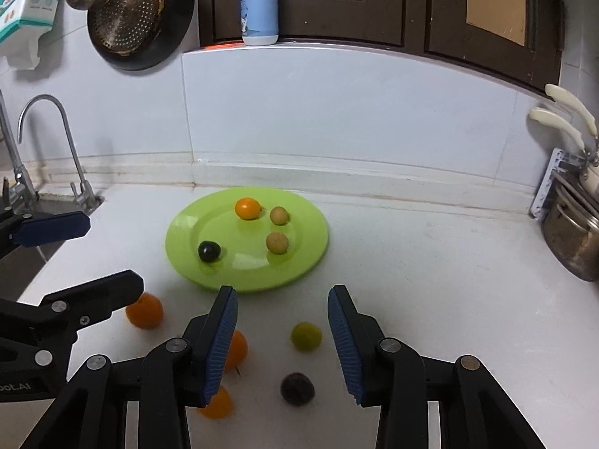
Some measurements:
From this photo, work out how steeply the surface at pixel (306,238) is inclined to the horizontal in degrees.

19°

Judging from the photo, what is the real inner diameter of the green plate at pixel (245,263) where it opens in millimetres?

197 mm

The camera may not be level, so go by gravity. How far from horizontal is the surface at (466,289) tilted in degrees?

0°

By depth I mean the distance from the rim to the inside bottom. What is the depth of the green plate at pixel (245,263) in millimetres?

16 mm

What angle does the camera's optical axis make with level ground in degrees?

37°

